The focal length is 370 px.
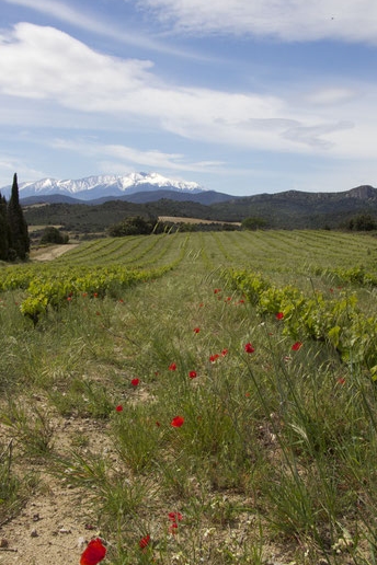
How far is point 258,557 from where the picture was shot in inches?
67.8

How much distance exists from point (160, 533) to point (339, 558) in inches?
33.4

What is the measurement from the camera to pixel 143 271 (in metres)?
18.3

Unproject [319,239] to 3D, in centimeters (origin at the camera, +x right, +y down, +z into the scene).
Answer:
(2050, -675, 5852)

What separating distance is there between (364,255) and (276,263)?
18.3 metres

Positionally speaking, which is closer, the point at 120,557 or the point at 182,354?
the point at 120,557

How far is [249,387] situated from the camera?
2990mm

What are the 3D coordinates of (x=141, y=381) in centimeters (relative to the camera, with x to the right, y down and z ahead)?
(-49, 105, 396)

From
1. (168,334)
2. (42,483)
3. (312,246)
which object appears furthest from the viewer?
(312,246)

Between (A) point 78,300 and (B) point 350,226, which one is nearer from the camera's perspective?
(A) point 78,300

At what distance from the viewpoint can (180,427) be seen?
2608mm

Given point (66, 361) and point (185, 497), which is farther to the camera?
point (66, 361)

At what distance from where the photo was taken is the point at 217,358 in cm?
316

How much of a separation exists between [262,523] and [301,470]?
507 mm

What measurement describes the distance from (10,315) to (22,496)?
418cm

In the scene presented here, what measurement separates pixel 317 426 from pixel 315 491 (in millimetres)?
410

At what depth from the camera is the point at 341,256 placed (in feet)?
102

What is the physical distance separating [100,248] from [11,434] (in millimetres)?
56152

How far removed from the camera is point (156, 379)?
13.0 feet

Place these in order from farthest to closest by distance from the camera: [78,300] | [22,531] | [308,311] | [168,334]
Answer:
[78,300]
[168,334]
[308,311]
[22,531]

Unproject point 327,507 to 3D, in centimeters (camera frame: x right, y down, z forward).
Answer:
(67, 108, 182)

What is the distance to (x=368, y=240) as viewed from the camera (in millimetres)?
55832

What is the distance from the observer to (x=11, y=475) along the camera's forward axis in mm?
2378
